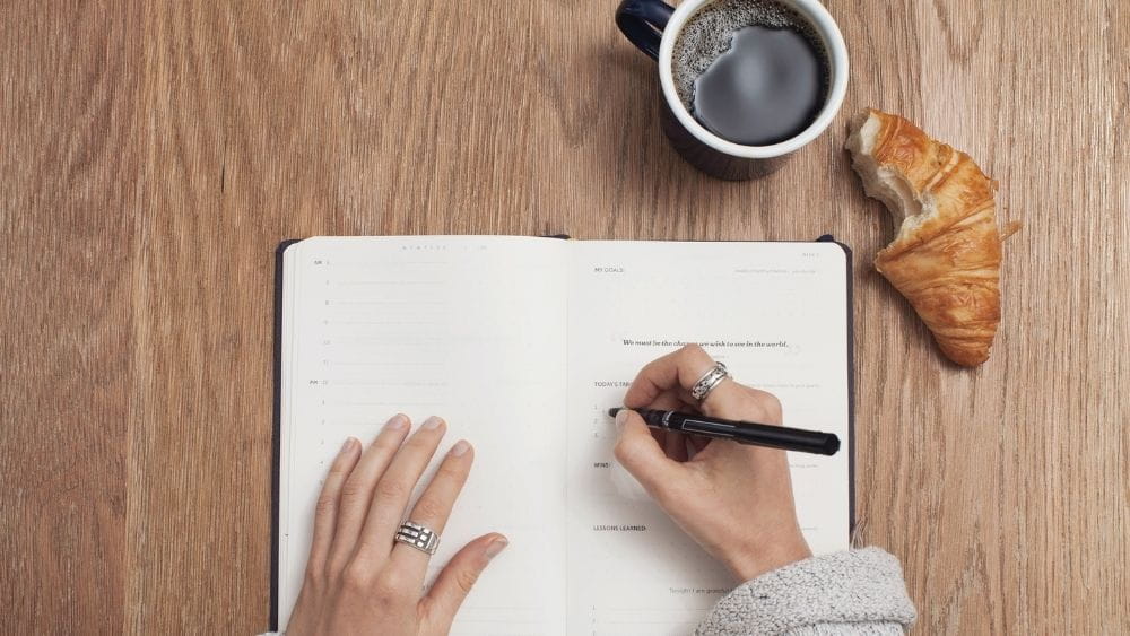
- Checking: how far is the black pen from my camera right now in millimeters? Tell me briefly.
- About 461mm from the camera.
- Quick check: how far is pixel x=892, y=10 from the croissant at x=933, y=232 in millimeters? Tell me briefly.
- About 139mm, straight-line.
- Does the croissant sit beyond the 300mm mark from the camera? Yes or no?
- Yes
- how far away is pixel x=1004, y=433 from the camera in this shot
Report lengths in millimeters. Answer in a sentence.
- It's about 551mm away.
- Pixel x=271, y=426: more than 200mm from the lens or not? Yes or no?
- Yes
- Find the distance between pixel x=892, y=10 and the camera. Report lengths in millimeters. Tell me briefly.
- Around 561mm.
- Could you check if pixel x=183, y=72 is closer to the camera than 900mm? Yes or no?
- Yes
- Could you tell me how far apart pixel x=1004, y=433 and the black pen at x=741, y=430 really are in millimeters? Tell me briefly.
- Around 188mm.
